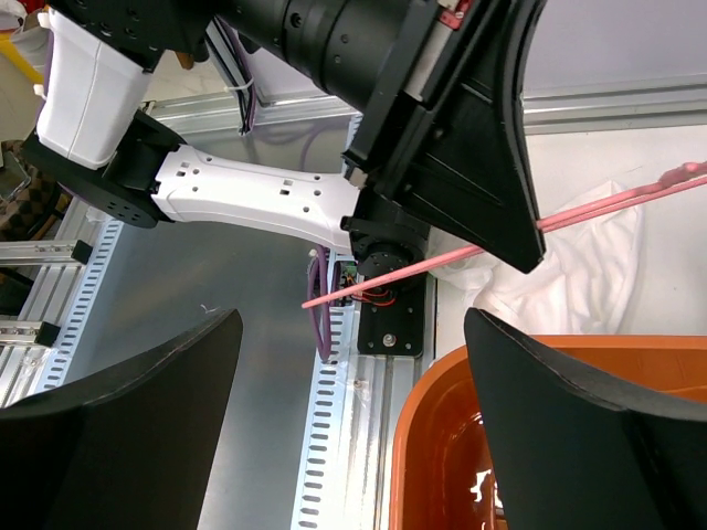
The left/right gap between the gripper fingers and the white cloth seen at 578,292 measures 22.0 cm right.
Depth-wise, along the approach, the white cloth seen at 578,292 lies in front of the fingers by 16.9 cm.
